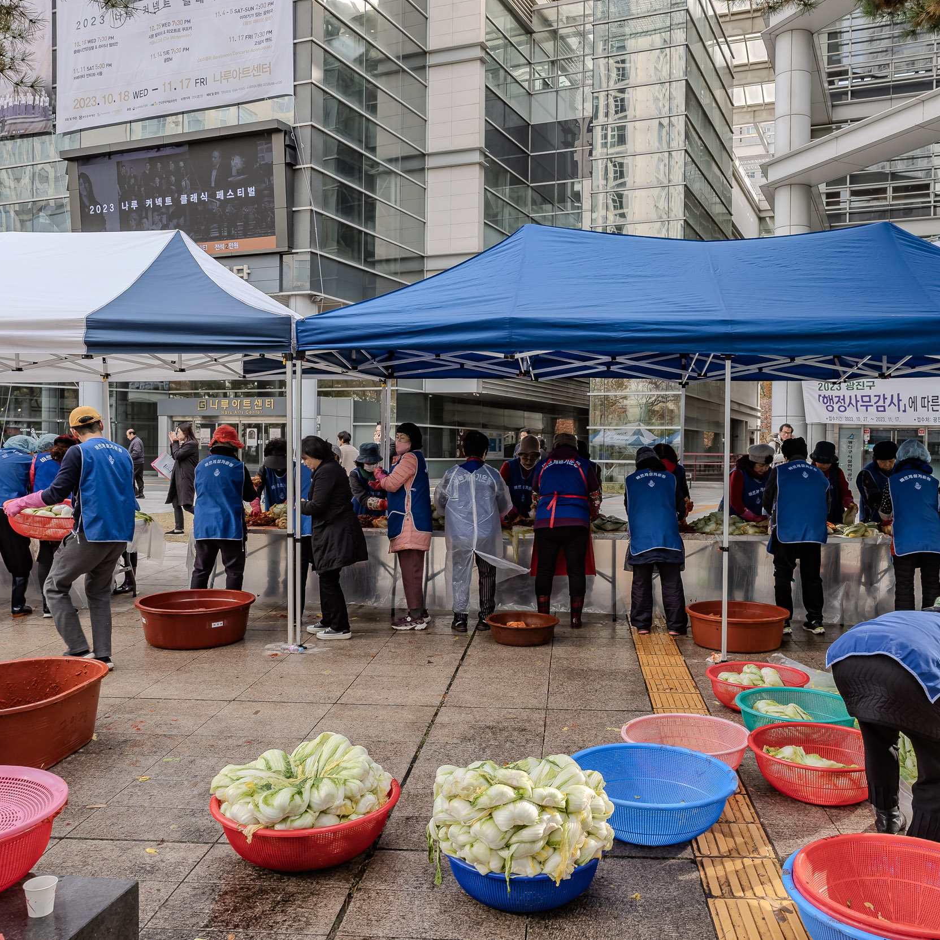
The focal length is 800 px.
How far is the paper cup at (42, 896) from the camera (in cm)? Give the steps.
Opposite edges: (40, 875), (40, 917)
True size ≈ 11.5 cm
Size in pixels = 917 − 875 = 42 px
Depth = focal length × true size / size in pixels = 800 × 11.5 / 42 = 219.0 cm
